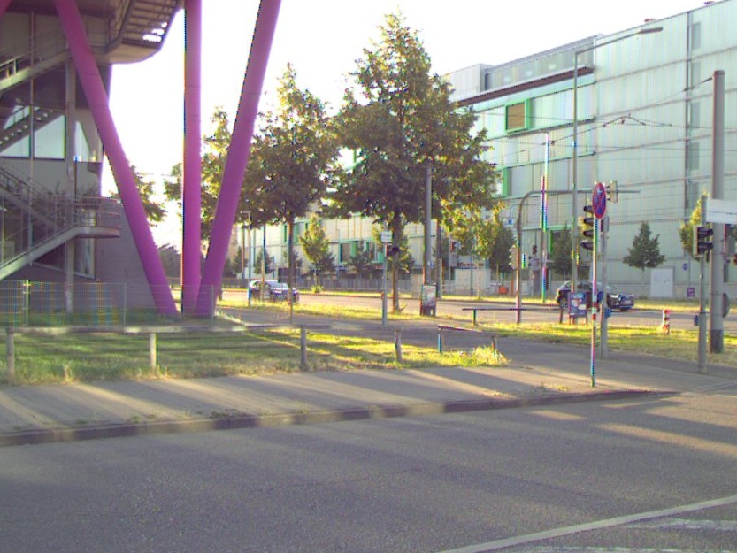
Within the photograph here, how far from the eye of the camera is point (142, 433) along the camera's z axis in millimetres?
9150

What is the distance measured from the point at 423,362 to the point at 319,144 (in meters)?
33.2

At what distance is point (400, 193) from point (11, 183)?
1582cm

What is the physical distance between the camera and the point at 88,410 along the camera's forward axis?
9667 mm

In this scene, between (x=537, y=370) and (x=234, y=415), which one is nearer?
(x=234, y=415)

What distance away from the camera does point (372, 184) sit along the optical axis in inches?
1547

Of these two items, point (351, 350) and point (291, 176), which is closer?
point (351, 350)

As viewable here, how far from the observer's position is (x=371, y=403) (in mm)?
11190

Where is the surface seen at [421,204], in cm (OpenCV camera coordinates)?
(224, -291, 3700)

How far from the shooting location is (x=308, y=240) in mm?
76612

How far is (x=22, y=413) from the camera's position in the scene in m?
9.41

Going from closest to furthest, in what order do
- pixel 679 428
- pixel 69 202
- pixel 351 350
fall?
pixel 679 428, pixel 351 350, pixel 69 202

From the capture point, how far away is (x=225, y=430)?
31.0 feet

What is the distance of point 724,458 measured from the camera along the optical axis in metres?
7.97

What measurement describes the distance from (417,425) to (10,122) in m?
36.3

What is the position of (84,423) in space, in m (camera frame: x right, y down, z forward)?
(-3.03, 1.50, 9.17)

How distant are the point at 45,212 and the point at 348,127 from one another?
1297 centimetres

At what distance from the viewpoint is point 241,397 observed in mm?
11115

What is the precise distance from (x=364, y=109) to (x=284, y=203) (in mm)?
14578

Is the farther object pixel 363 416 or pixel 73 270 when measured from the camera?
pixel 73 270

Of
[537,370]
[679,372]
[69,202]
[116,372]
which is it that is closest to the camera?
[116,372]

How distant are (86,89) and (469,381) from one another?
875 inches

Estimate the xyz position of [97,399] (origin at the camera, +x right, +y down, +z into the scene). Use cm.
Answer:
(-331, 145, 1051)
